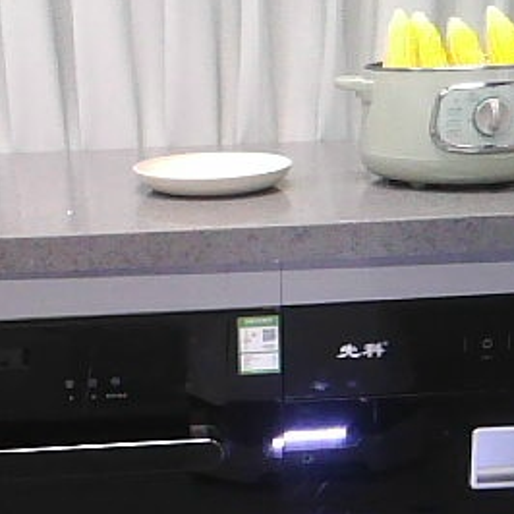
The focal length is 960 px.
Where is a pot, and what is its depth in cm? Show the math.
Pixel: (491, 122)
Edges: (465, 69), (469, 183)
Size in pixels = sqrt((469 - 465)^2 + (183 - 69)^2) = 114 px
Real size: about 12.3 cm
Distance = focal length * real size / size in pixels = 960 * 12.3 / 114 = 103.6 cm
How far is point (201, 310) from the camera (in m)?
1.015
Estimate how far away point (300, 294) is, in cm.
101.4
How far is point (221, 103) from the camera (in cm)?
157.9
